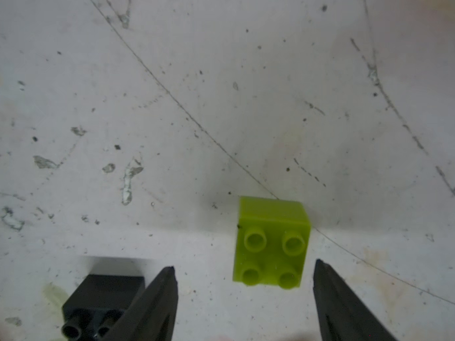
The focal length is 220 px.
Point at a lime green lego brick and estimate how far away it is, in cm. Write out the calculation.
Position in the image: (274, 224)
Edge pixels: (236, 239), (306, 246)
Apparent size = sqrt((306 - 236)^2 + (246 - 239)^2) = 70 px
True size: about 3.0 cm
Depth = focal length * true size / apparent size = 220 * 3.0 / 70 = 9.4 cm
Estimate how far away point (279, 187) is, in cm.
11.2
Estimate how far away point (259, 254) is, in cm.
9.6
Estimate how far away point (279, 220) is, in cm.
9.4
